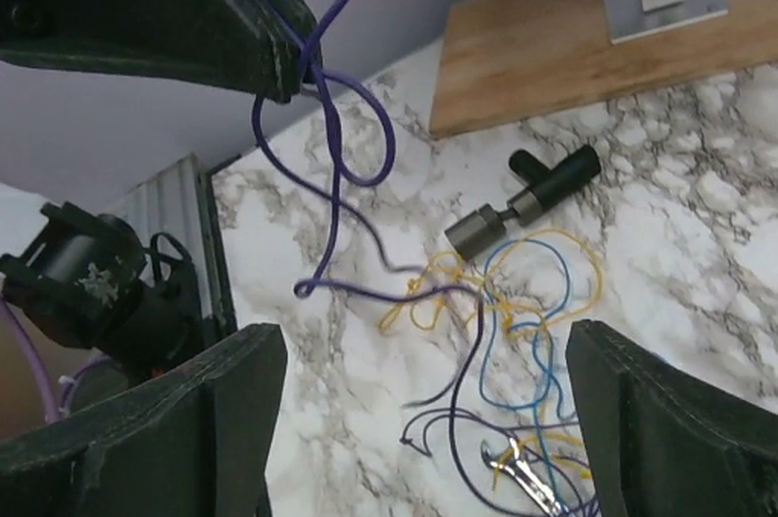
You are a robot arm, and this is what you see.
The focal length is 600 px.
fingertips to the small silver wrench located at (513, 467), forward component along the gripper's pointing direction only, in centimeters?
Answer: 4.8
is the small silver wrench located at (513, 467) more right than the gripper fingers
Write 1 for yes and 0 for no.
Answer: 1
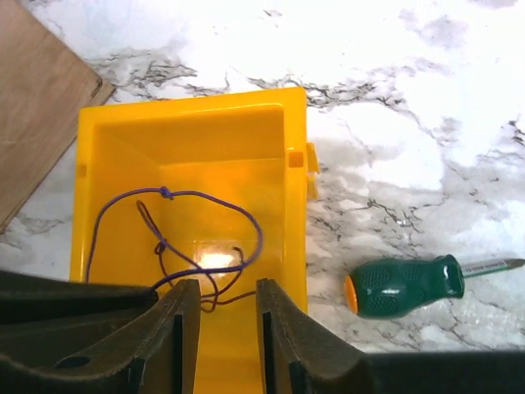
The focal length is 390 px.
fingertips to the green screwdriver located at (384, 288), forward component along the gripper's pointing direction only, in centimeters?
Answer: 2.8
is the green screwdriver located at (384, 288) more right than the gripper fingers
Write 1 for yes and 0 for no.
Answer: 1
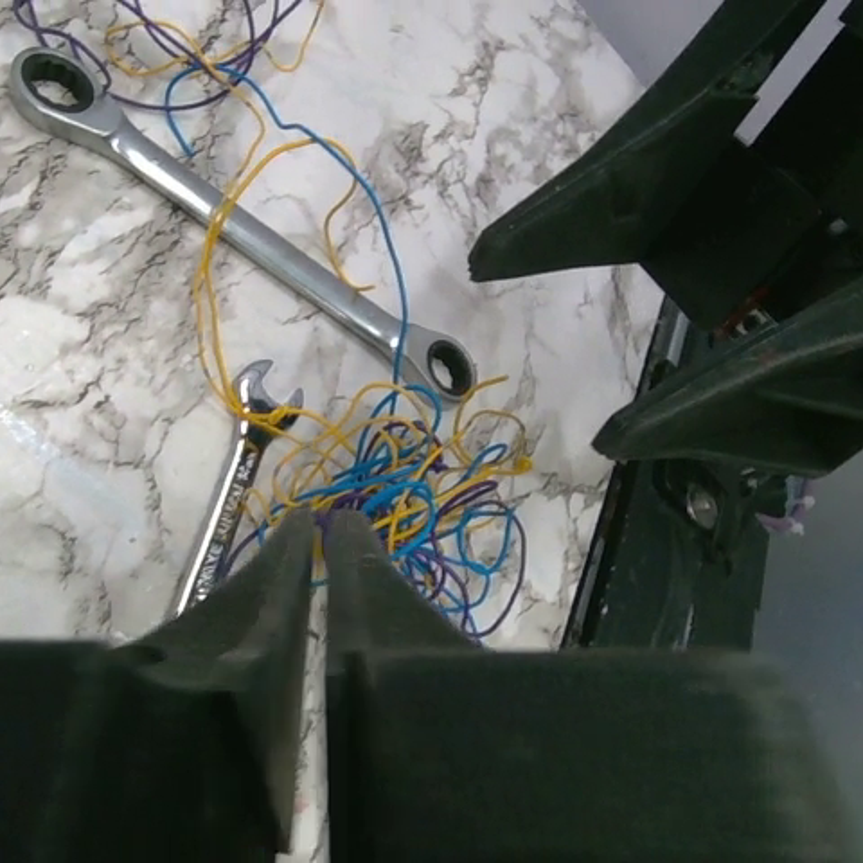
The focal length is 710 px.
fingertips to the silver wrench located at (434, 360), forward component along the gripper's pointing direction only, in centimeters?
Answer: 17.1
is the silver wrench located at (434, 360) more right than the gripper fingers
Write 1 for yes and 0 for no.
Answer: 1
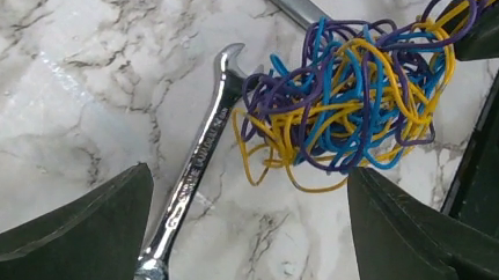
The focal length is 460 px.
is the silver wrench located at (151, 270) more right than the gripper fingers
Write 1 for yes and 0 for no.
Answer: 0
